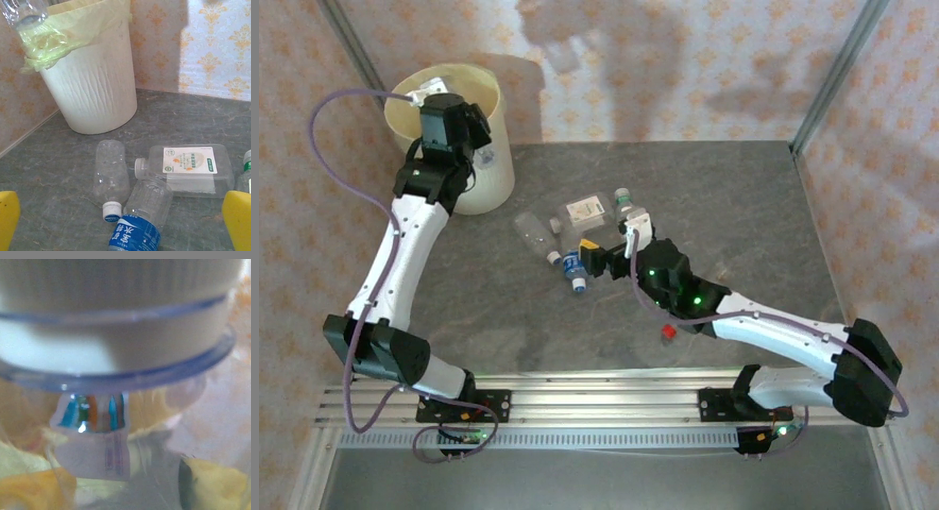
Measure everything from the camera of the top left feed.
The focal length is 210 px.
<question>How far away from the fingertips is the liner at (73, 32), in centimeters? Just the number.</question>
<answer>35.9</answer>
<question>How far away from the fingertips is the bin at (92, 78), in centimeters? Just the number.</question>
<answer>38.4</answer>
